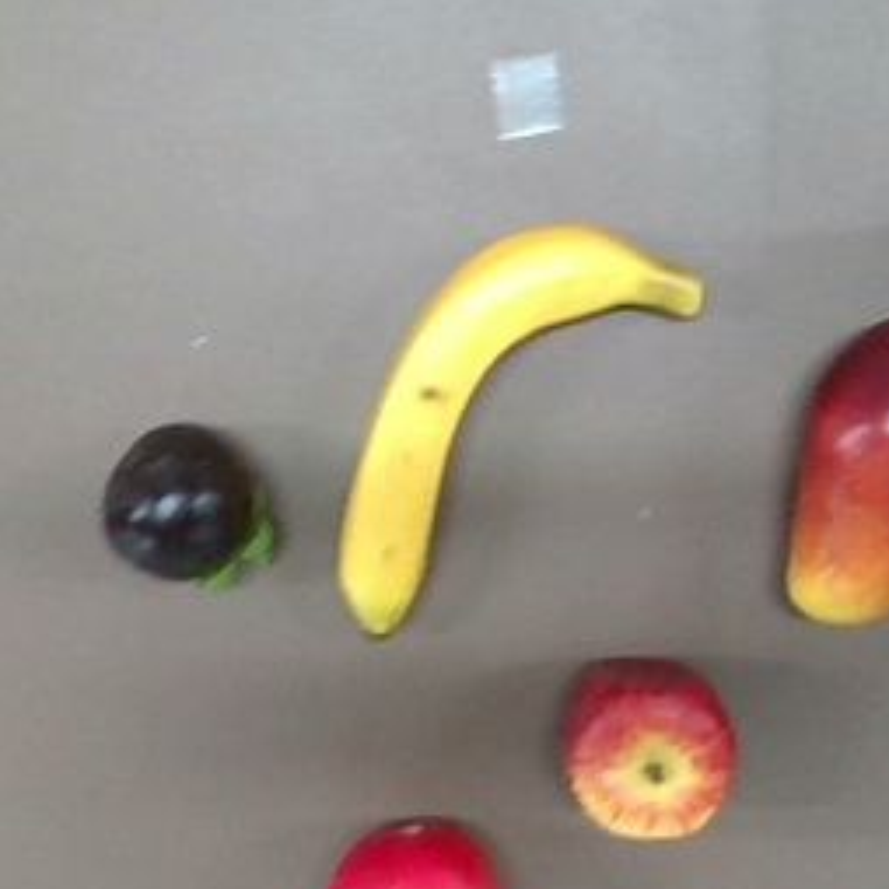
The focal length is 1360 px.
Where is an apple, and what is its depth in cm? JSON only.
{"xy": [649, 750], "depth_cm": 50.7}
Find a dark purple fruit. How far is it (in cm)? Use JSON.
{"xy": [183, 505], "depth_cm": 51.6}
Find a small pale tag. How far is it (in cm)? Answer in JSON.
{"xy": [526, 89], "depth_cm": 52.4}
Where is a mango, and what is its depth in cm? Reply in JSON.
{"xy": [883, 470], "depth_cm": 48.9}
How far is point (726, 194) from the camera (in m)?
0.53
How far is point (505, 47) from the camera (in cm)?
52.2
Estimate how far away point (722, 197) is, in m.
0.53
